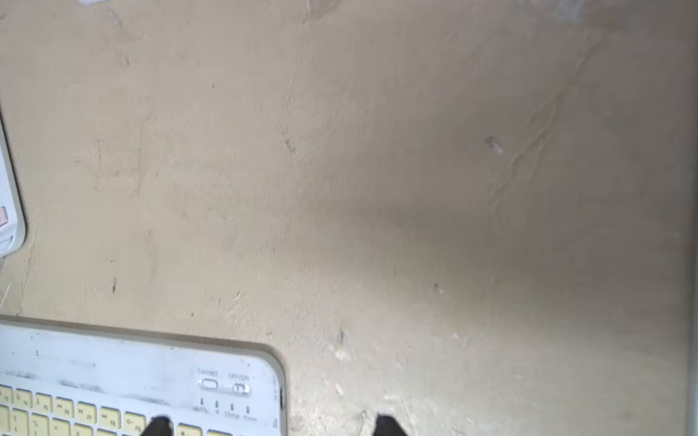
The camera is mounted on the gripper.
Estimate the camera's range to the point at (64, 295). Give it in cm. About 20.0 cm.
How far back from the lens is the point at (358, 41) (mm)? About 166 mm.
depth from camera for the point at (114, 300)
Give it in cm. About 19.3 cm.
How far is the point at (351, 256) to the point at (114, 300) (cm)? About 13.0 cm.
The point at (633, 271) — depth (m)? About 0.151 m.
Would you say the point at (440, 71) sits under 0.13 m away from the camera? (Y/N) N.
